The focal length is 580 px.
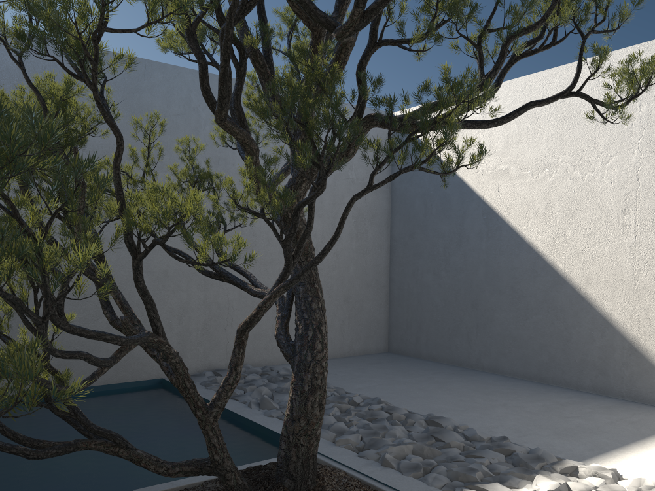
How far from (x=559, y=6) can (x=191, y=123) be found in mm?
3823

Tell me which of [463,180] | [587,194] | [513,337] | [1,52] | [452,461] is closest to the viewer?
[452,461]

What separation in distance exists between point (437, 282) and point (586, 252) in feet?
5.48

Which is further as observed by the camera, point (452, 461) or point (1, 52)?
point (1, 52)

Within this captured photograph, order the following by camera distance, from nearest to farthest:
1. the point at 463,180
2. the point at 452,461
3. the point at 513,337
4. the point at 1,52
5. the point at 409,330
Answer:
the point at 452,461 < the point at 1,52 < the point at 513,337 < the point at 463,180 < the point at 409,330

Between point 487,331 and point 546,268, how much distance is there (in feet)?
2.90

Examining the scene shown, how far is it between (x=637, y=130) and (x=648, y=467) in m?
2.66

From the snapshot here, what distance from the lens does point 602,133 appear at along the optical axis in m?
4.73

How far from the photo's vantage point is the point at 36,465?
3.04m

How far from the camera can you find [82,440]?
2.06 metres

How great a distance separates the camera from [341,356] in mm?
6268

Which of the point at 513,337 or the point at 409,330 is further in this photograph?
the point at 409,330

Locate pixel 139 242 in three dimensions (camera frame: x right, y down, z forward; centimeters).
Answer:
(-51, -1, 157)

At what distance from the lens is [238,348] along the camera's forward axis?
7.10ft

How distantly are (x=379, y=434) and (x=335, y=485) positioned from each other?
0.91 meters

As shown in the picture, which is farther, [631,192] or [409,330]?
[409,330]

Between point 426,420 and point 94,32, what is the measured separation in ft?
10.2

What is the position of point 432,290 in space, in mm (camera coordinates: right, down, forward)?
(1118, 483, 6154)

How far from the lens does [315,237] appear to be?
6.08 meters

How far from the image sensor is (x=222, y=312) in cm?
543

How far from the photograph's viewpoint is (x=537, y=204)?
17.0ft

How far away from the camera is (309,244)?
2.54 m

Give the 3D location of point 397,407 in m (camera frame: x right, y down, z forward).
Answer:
(0.49, 1.15, 4.01)
